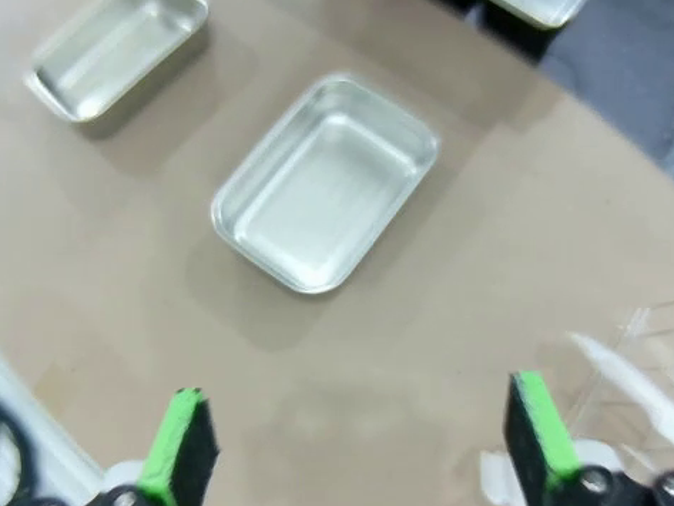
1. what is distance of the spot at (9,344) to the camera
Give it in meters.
~0.437 meters
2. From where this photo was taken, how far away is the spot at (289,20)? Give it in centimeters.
~54.0 centimeters
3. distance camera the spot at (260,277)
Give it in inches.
~18.2 inches
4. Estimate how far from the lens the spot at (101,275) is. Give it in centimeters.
~45.9 centimeters
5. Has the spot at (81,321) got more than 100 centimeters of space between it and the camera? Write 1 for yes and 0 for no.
0
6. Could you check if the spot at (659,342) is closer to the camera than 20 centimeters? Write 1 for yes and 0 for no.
0
